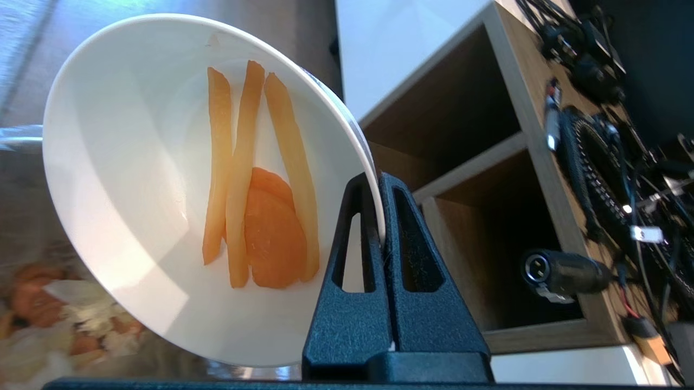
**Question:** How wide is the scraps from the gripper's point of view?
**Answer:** 2.4 centimeters

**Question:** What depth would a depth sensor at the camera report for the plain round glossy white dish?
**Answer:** 14.0 centimeters

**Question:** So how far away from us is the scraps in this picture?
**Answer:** 14.5 centimeters

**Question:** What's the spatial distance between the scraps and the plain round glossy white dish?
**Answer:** 5.2 centimeters

